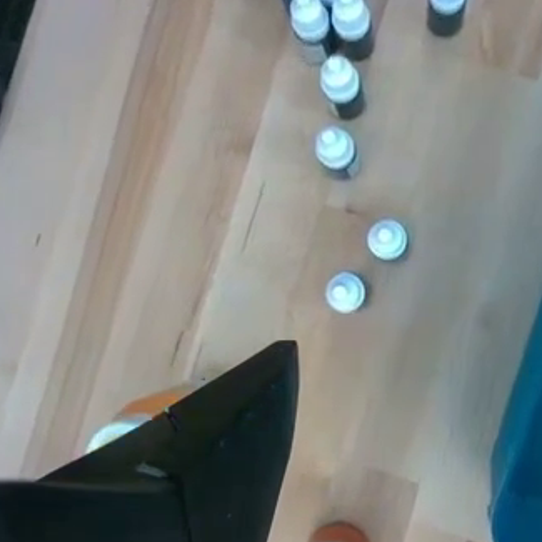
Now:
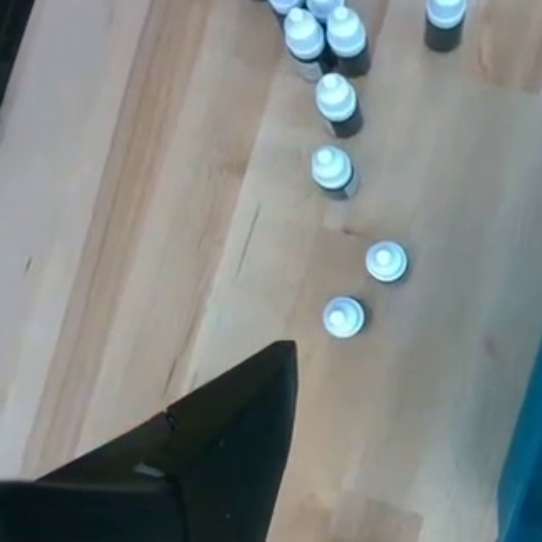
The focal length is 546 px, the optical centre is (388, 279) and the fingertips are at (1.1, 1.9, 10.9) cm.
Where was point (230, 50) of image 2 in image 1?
[237, 31]
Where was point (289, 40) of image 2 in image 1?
[295, 23]
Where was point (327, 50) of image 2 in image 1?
[332, 33]
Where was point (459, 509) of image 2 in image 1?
[454, 477]
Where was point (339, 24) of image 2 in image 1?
[344, 7]
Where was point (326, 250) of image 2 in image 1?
[328, 228]
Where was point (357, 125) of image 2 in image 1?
[360, 107]
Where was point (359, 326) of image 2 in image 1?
[360, 301]
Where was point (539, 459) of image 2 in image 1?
[530, 432]
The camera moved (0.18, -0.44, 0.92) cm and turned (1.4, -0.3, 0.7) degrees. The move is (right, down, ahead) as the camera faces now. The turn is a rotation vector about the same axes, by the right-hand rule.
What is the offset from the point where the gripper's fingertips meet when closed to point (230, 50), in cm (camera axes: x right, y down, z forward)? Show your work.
Same point in image 1: (237, 31)
Lens distortion: small
With the camera's turn undone = (237, 31) rotated by (-1.4, 0.3, -0.7) degrees = (239, 49)
Disparity in x = 239 - 230 = 9 px, too small to triangulate
Estimated depth ≈ 28.3 cm
Right of the camera ≈ -8.3 cm
Down from the camera ≈ -12.0 cm
From the fingertips = (right, down, depth) - fingertips = (-8.3, -12.0, 28.3) - (1.1, 1.9, 10.9) = (-9.4, -13.9, 17.4) cm
If I closed now, would that point be between the fingertips? no
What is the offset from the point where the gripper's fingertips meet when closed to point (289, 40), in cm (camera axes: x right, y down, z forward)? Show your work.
Same point in image 1: (295, 23)
Lens distortion: small
With the camera's turn undone = (295, 23) rotated by (-1.4, 0.3, -0.7) degrees = (296, 40)
Disparity in x = 296 - 289 = 7 px, too small to triangulate
Estimated depth ≈ 24.6 cm
Right of the camera = (x - centre x) × depth / focal length = (289 - 388) × 24.6 / 546 = -4.5 cm
Down from the camera = (y - centre y) × depth / focal length = (40 - 279) × 24.6 / 546 = -10.8 cm
From the fingertips = (right, down, depth) - fingertips = (-4.5, -10.8, 24.6) - (1.1, 1.9, 10.9) = (-5.6, -12.7, 13.7) cm
If I closed now, would that point be between the fingertips? no
